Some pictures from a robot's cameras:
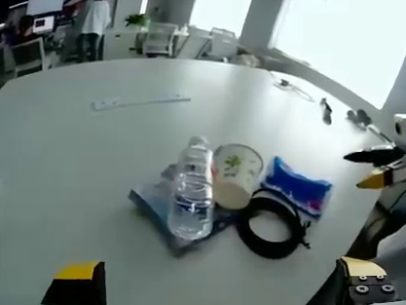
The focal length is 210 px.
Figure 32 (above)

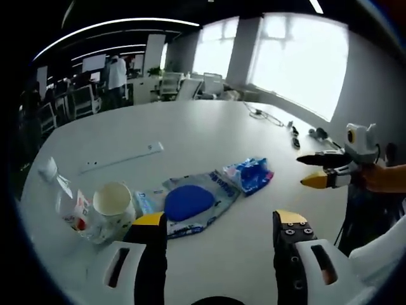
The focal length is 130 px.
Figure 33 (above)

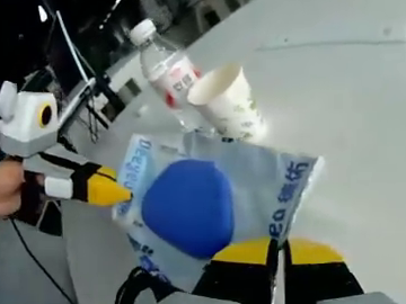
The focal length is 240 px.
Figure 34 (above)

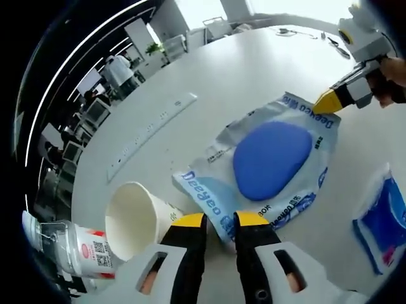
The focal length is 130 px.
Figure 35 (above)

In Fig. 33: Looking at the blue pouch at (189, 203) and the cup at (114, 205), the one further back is the blue pouch.
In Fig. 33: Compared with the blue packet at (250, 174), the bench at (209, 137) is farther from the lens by 7 inches.
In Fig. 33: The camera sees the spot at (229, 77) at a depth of 102 inches.
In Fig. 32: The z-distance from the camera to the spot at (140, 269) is 8 inches.
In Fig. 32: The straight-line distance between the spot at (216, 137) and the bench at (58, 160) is 13 inches.
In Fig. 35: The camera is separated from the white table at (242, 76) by 11 inches.
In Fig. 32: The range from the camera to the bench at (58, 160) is 12 inches.
